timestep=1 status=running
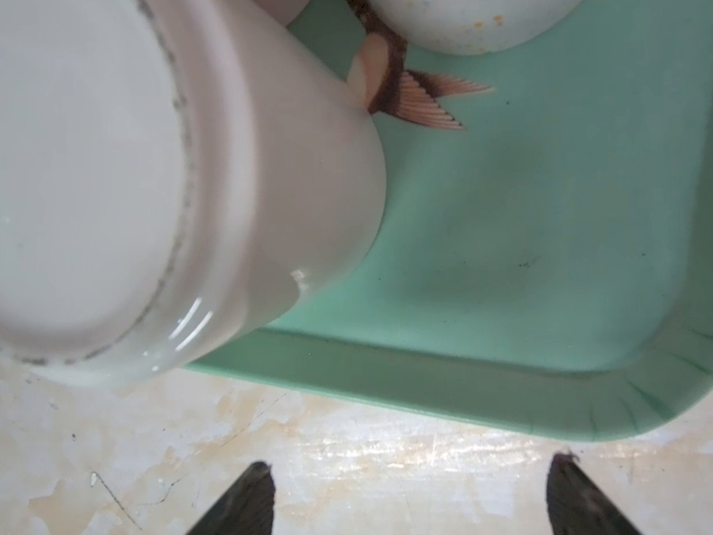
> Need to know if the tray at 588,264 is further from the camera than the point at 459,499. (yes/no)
No.
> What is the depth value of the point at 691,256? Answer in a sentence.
The camera is 10.7cm from the point at 691,256.
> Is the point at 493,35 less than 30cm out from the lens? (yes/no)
Yes.
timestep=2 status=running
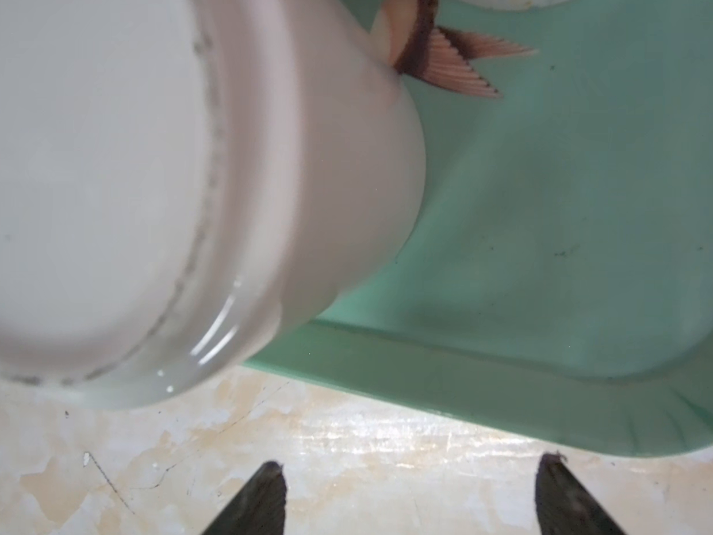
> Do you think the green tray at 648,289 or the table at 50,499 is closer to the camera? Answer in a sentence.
The green tray is closer.
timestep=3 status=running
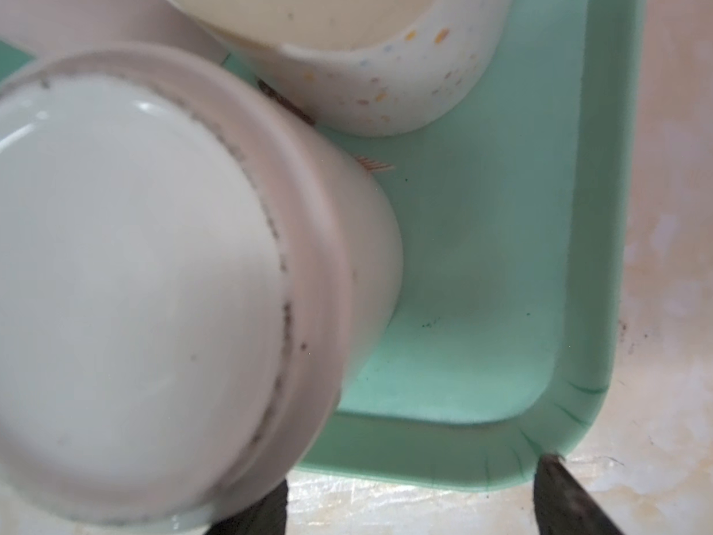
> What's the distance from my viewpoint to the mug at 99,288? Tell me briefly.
Roughly 6.8cm.
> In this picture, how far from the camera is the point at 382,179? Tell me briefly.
Close to 14.2cm.
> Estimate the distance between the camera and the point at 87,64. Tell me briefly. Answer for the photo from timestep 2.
Approximately 5.2cm.
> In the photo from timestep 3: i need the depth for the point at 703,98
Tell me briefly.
11.4cm.
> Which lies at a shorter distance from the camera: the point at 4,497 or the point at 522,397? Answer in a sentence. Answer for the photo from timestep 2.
The point at 522,397 is nearer the lens.
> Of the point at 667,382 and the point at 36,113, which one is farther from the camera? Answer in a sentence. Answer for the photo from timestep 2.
The point at 667,382 is the more distant one.
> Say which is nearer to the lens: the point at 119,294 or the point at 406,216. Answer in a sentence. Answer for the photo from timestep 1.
The point at 119,294 is closer to the camera.
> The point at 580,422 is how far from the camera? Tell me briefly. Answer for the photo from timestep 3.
About 11.4cm.
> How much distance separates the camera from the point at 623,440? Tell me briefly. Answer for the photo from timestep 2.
Looks like 9.5cm.
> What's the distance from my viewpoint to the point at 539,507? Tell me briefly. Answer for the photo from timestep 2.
Depth: 9.2cm.
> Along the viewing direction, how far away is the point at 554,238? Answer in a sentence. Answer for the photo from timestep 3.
That's 12.8cm.
